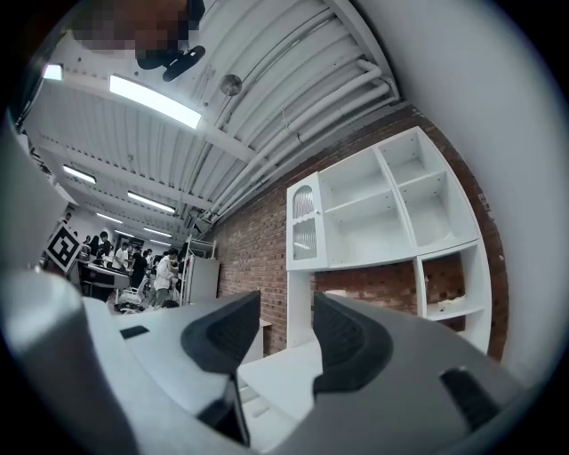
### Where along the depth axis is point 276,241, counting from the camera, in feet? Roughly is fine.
5 feet

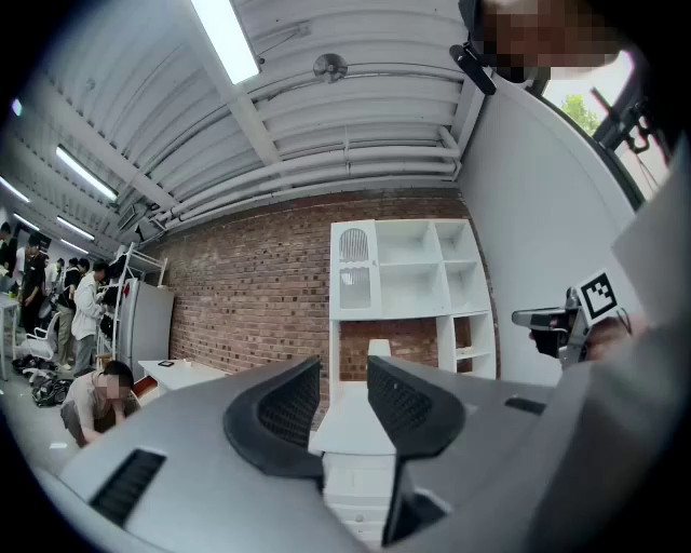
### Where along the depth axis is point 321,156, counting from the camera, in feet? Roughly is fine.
4 feet

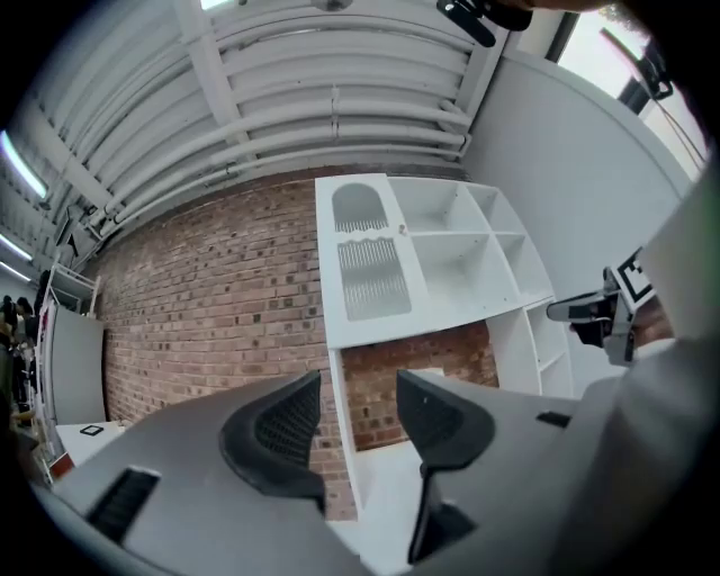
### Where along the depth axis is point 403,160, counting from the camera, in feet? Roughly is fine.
4 feet

